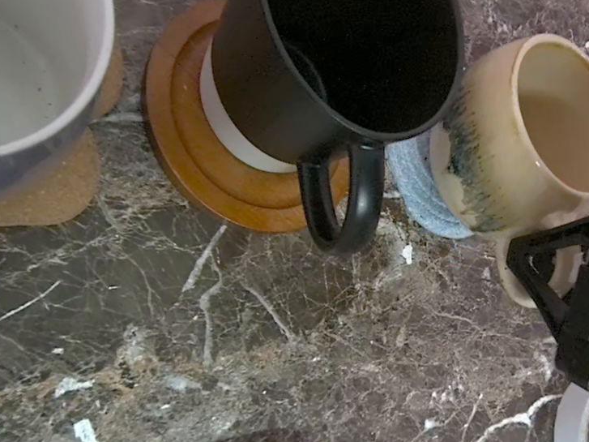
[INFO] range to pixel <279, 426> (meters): 0.283
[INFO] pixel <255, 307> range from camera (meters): 0.289
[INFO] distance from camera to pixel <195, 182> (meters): 0.277
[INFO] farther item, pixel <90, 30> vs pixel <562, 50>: pixel <562, 50>
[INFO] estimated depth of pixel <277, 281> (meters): 0.297
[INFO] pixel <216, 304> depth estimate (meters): 0.283
